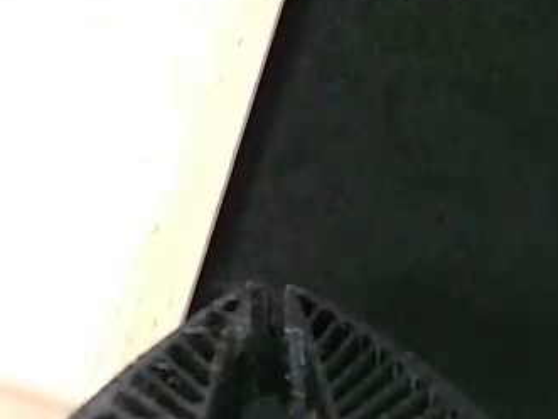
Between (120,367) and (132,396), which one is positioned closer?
(132,396)

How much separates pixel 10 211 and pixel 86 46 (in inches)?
1.52

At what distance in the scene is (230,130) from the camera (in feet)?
0.541

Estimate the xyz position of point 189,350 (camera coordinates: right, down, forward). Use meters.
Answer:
(-0.013, 0.021, 0.116)

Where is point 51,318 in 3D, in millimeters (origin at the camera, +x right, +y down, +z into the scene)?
(-45, 22, 157)

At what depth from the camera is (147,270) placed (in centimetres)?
16.0

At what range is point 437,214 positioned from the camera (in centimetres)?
16.8

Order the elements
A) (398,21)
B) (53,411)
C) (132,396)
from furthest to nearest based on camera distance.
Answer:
(398,21) → (53,411) → (132,396)

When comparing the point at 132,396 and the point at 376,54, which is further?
the point at 376,54

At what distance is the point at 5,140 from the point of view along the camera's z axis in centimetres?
16.3

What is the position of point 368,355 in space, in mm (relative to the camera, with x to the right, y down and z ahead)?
(13, 22, 112)

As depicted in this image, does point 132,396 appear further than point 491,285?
No

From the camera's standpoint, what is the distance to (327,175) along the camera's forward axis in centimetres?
16.8

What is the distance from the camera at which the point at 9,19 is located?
0.550 feet

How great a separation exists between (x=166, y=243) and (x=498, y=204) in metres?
0.074

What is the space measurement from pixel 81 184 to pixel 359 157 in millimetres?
60

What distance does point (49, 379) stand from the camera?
0.508 ft

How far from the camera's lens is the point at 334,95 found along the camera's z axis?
17.1 centimetres

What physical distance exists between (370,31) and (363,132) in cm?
2.4

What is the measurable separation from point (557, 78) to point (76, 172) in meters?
0.111

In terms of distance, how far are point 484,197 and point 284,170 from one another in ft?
0.150

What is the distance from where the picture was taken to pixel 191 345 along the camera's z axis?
11.8 centimetres

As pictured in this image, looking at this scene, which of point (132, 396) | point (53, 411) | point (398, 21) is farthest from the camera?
point (398, 21)
